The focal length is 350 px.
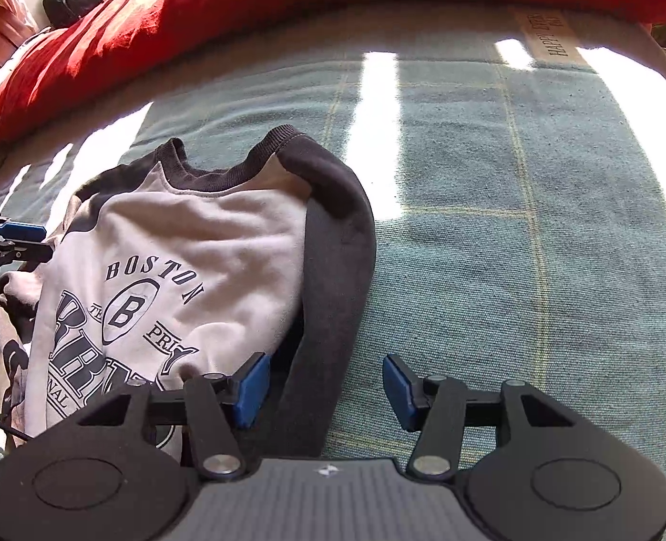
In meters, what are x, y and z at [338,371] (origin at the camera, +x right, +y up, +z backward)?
(0.003, -0.050, -0.172)

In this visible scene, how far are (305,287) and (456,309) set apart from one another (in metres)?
0.089

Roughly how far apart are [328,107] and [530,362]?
10.61 inches

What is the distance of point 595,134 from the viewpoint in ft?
0.743

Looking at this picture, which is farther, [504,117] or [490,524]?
[504,117]

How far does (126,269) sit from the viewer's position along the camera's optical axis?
0.266 metres

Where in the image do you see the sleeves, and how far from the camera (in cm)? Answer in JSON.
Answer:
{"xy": [334, 257], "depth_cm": 19.8}

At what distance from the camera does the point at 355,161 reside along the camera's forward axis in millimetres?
268

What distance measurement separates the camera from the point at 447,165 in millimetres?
249

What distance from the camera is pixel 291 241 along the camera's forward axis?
0.692ft

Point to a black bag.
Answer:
(72, 0)

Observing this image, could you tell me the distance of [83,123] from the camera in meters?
0.531

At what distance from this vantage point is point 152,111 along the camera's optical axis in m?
0.428

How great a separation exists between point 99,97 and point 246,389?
75.4 centimetres

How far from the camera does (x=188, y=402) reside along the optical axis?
0.077 m

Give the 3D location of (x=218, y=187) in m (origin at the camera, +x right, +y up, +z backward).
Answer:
(-0.094, 0.069, -0.276)

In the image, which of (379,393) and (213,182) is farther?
(213,182)

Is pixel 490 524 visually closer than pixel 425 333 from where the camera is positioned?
Yes

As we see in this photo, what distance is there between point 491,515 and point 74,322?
31.3 centimetres
